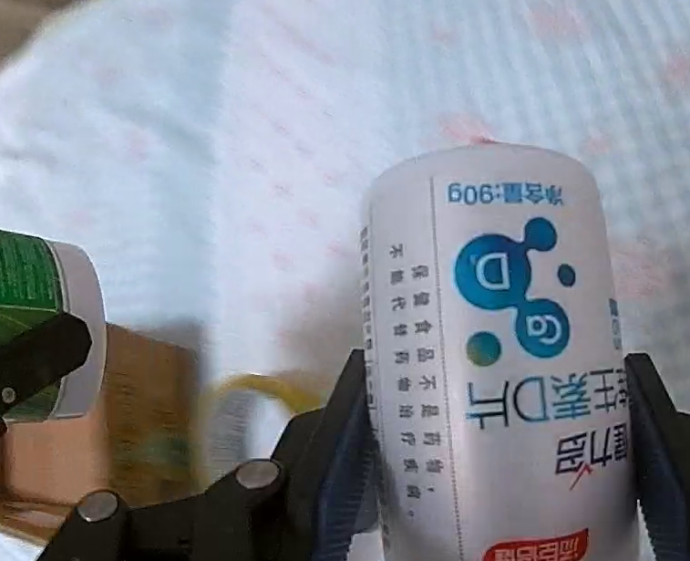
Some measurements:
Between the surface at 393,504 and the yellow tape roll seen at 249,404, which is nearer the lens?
surface at 393,504
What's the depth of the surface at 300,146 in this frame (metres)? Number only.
0.44
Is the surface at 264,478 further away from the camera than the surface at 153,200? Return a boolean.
false
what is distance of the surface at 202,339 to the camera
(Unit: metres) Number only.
0.43
